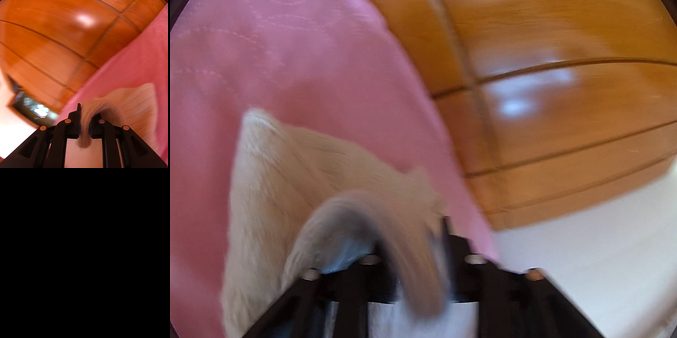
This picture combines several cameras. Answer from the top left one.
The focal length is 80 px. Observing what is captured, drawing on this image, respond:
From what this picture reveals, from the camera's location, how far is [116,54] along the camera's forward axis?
1.505 feet

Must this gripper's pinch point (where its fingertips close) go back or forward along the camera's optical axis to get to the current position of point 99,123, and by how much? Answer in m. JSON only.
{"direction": "back", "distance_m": 0.058}

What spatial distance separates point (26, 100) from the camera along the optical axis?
252.2 centimetres

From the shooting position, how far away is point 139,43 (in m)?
0.26

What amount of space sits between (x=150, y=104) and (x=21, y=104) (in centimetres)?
372.4

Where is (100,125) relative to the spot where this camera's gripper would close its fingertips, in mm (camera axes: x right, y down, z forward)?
(18, -1, -59)

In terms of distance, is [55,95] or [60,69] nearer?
[60,69]

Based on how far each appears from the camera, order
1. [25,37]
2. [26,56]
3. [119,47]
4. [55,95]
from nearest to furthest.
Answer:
[119,47]
[25,37]
[26,56]
[55,95]

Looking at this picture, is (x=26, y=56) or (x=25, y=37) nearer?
(x=25, y=37)

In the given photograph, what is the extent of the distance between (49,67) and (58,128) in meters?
0.73

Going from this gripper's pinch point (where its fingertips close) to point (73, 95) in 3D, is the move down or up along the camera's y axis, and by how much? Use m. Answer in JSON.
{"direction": "down", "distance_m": 0.084}

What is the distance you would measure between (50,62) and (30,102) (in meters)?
2.74

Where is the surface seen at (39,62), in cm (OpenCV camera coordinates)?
(-43.2, -21.6, 68.0)

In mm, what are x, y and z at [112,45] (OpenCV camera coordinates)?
(180, -240, 437)

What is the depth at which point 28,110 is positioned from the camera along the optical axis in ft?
8.55

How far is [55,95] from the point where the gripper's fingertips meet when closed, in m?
0.88

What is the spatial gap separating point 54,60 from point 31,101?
9.007ft

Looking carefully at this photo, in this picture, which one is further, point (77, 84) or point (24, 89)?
point (24, 89)

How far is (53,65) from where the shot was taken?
0.67m

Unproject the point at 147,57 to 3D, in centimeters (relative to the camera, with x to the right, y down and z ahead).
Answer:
(21.2, -8.9, 19.3)

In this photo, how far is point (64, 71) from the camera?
0.68 m

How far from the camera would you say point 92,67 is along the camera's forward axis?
58.1 centimetres

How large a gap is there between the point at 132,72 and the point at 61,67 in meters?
0.56

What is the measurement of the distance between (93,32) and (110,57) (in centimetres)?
20.1

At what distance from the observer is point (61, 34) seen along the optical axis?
47.8cm

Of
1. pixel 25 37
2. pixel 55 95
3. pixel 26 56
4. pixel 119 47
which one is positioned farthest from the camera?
pixel 55 95

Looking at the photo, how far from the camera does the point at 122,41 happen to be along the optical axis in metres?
0.40
